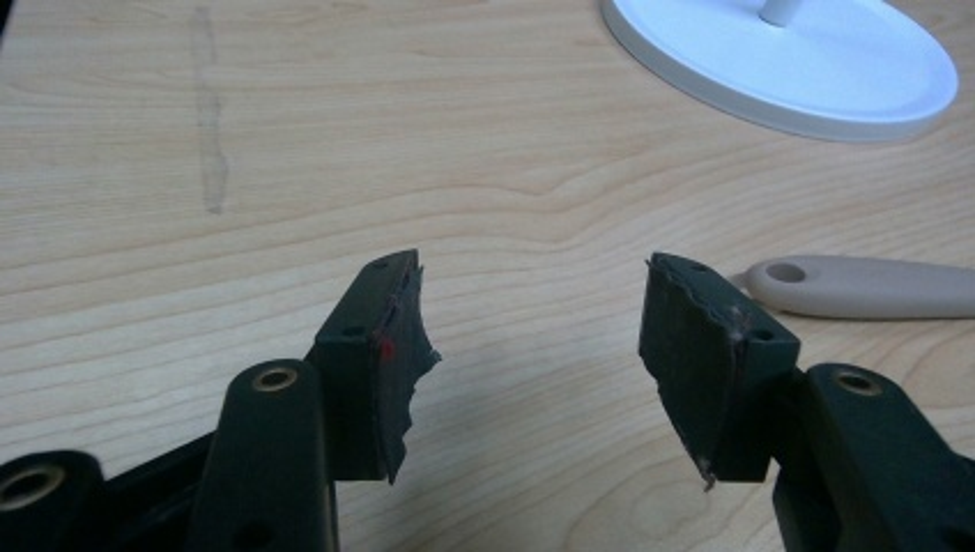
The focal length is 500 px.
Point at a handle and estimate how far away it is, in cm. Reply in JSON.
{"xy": [810, 284], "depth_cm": 17.4}
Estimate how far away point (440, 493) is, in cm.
13.4
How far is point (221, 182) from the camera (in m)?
0.190
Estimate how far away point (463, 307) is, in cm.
16.9
